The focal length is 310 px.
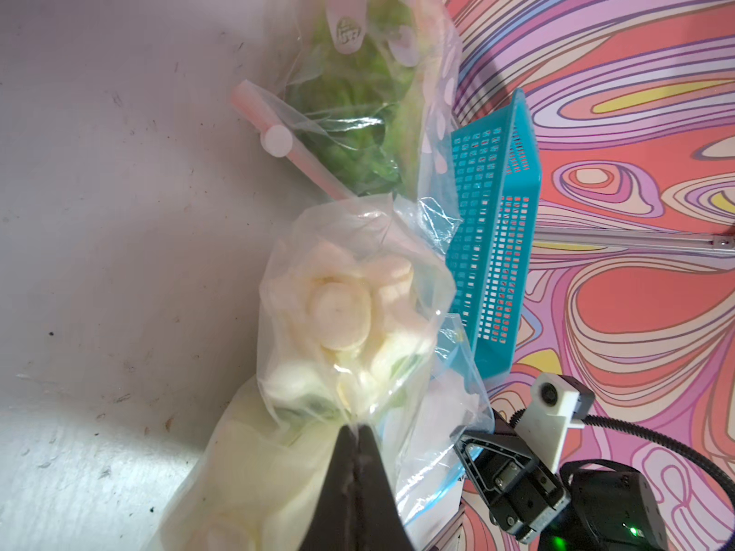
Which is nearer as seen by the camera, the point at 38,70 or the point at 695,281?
the point at 38,70

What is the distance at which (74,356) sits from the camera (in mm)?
148

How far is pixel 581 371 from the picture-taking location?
2.566 ft

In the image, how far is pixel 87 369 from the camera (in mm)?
153

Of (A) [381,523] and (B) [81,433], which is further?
(B) [81,433]

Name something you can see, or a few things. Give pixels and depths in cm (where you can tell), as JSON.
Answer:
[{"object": "white-stemmed green chinese cabbages", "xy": [339, 311]}, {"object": "white bench", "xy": [52, 239], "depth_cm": 13.5}, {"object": "clear blue-zipped plastic bag", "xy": [401, 239]}]

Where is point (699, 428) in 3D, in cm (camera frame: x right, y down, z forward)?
(66.6, 28.8, 65.9)

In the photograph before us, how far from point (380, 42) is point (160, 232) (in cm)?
16.8

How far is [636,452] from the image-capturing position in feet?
2.293

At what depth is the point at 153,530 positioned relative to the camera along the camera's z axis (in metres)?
0.191

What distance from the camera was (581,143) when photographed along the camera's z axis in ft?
1.785

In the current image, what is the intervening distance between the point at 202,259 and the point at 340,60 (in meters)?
0.144

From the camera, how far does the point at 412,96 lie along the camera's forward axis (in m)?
0.201

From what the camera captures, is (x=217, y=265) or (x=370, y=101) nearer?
(x=370, y=101)

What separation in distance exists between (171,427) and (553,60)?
55.4 cm

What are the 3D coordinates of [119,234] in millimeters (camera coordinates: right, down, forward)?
(-132, -20, 156)

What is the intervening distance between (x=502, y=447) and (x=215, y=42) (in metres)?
0.394

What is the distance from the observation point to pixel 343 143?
0.597ft
